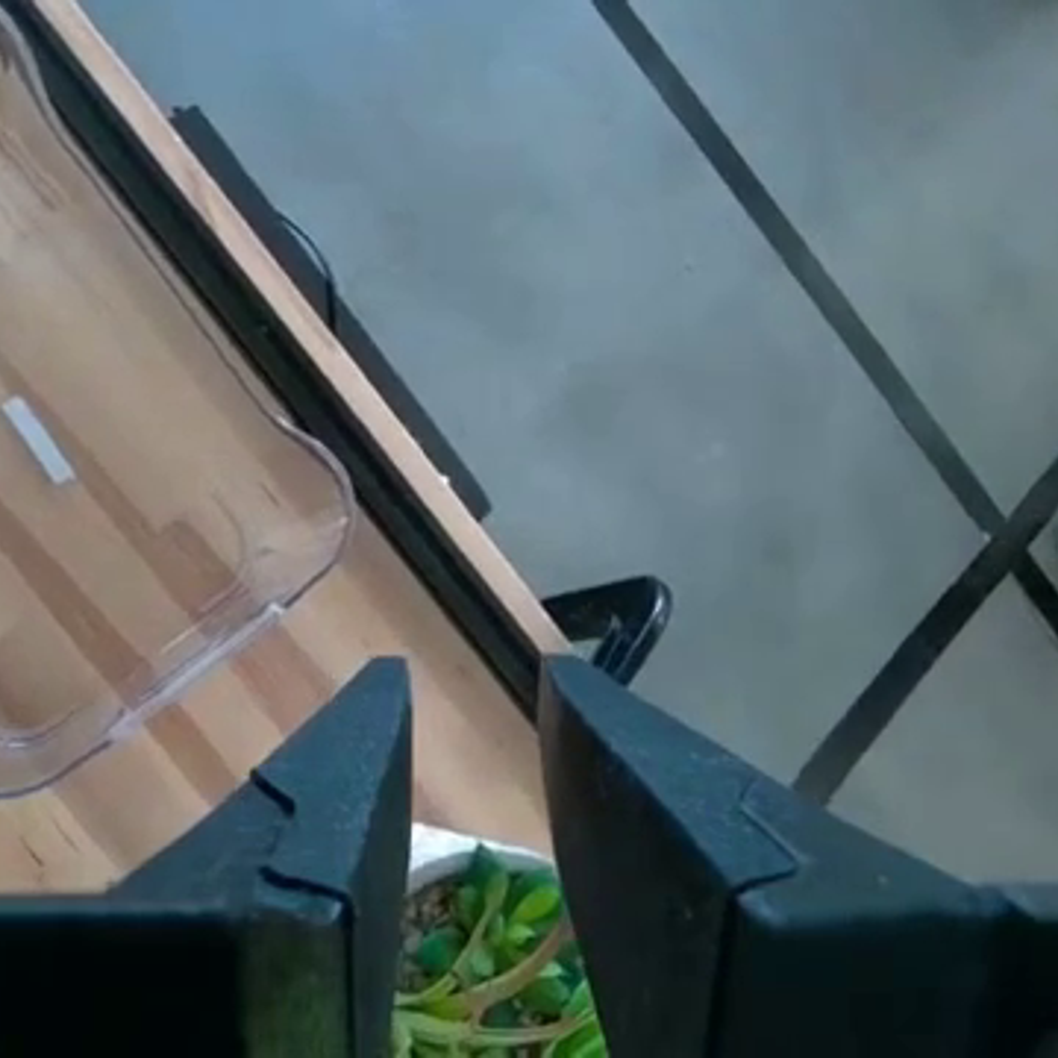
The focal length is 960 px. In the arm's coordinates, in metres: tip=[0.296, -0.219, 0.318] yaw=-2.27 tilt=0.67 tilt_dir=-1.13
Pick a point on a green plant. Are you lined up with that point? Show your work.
Green plant: pixel (498, 988)
Where the gripper would land if lowered vertically: (184, 747)
Gap right in the picture ≈ 0.080 m
Gap up in the picture ≈ -0.072 m
Picture right, in the arm's axes = (cos(yaw), sin(yaw)) = (cos(-2.27), sin(-2.27)) = (-0.644, -0.765)
Picture up, in the arm's axes = (-sin(yaw), cos(yaw)) = (0.765, -0.644)
Move = gap right × picture right + gap up × picture up = 0.080 × (-0.644, -0.765) + (-0.072) × (0.765, -0.644) = (-0.107, -0.015) m
Goal = tip + move = (0.296, -0.219) + (-0.107, -0.015) = (0.189, -0.234) m
Length of the move = √((-0.107)² + (-0.015)²) = 0.108 m
Lined up (within 0.02 m)? 0.108 ≥ 0.02, so no
